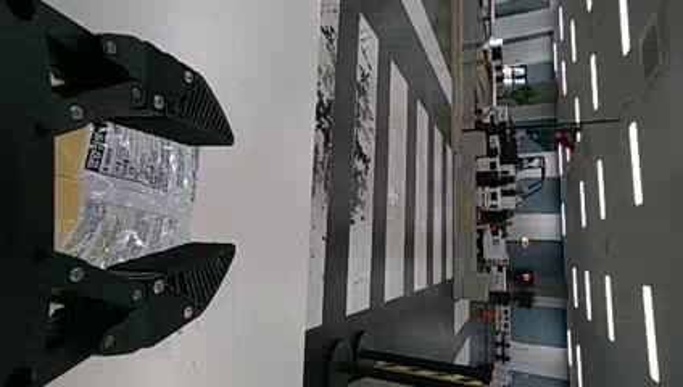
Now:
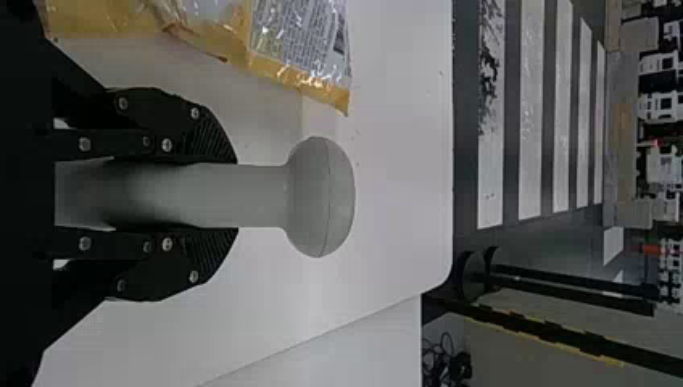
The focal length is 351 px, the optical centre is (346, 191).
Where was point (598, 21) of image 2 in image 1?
[446, 129]
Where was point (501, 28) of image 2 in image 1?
[372, 129]
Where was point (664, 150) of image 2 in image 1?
[494, 233]
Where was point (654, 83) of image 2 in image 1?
[485, 179]
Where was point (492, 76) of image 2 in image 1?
[363, 170]
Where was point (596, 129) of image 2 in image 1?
[447, 215]
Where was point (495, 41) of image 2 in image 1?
[367, 140]
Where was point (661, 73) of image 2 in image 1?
[489, 172]
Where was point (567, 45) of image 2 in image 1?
[425, 146]
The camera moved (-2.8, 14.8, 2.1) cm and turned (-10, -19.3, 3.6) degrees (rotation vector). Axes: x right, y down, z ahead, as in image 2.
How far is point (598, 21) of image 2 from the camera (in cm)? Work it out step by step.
Same point in image 1: (446, 129)
Lens distortion: small
Without the rotation = (446, 129) rotated by (10, 19.3, -3.6) degrees = (597, 33)
Parallax in y = 33 − 21 = 12 px
Pixels from centre = 33 − 191 = -158 px
Depth = (focal length × move down − pixels from centre × move ahead) / parallax = (351 × 14.8 − (-158) × 2.1) / 12 = (5194.8 − (-331.8)) / 12 = 5526.6 / 12 = 460.6 cm
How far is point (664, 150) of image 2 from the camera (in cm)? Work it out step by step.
Same point in image 1: (494, 233)
Lens distortion: small
Without the rotation = (494, 233) rotated by (10, 19.3, -3.6) degrees = (664, 158)
Parallax in y = 158 − 150 = 8 px, too small to triangulate
Depth by eye ≈ 681.0 cm
